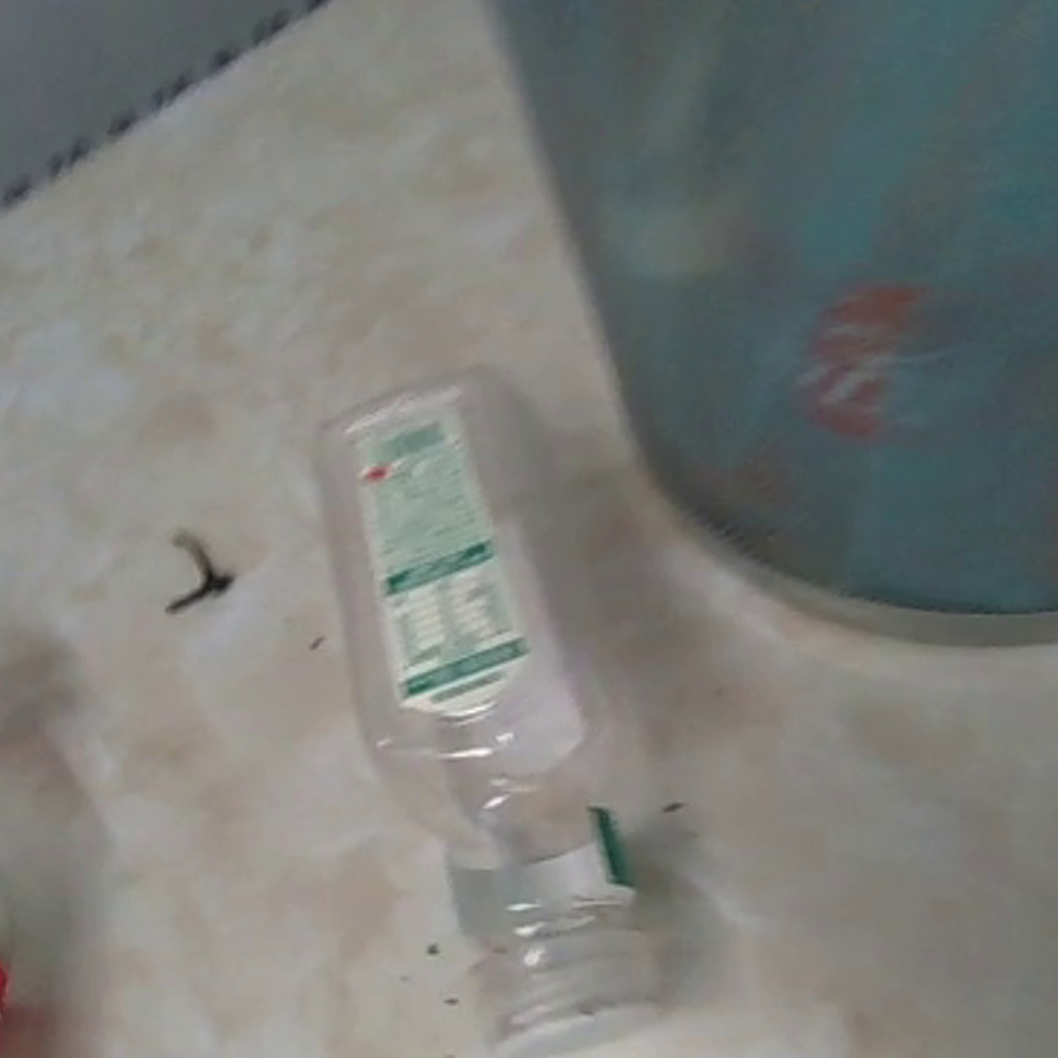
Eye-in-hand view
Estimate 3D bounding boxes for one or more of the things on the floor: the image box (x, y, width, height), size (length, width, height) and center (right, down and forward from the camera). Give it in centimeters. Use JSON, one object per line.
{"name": "clear plastic bottle", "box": [319, 371, 345, 687], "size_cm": [15.3, 5.4, 6.7], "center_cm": [-0.9, 4.6, 27.1]}

